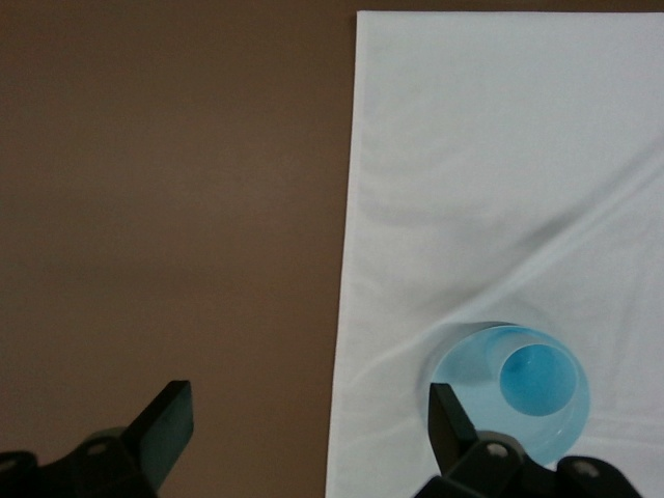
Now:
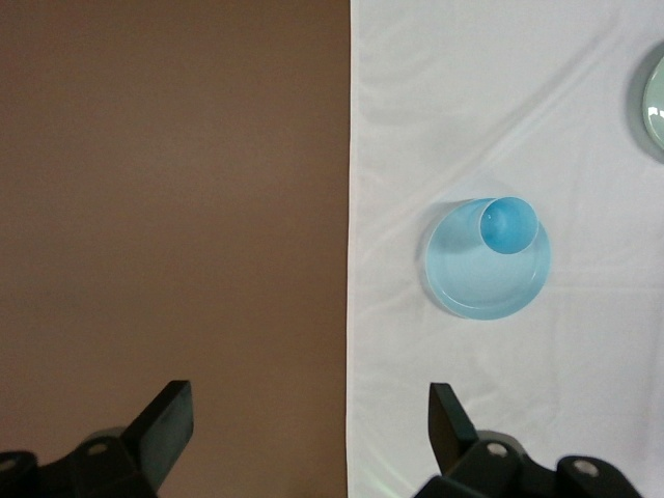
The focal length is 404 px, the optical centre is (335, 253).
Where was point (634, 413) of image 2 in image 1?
out of view
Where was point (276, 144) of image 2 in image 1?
[255, 238]
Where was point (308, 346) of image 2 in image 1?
[281, 474]
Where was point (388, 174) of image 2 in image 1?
[389, 284]
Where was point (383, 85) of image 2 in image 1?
[389, 177]
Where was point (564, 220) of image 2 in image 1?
[610, 357]
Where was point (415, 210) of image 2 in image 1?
[420, 329]
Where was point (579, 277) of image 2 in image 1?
[625, 428]
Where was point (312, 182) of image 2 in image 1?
[296, 285]
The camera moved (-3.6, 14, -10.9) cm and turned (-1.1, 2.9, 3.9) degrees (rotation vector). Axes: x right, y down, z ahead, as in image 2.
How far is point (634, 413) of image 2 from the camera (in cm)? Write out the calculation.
In image 1: out of view, so can't triangulate
Depth by eye ≈ 63.7 cm
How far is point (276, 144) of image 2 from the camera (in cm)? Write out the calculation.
In image 1: (255, 238)
Lens distortion: small
Corrected for the turn = (255, 238) rotated by (1.1, -2.9, -3.9) degrees = (232, 236)
Parallax in y = 236 − 144 = 92 px
Pixels from centre = 236 − 253 = -17 px
Depth = (focal length × move down − pixels from centre × move ahead) / parallax = (404 × 14 − (-17) × (-10.9)) / 92 = (5656 − 185.3) / 92 = 5470.7 / 92 = 59.5 cm
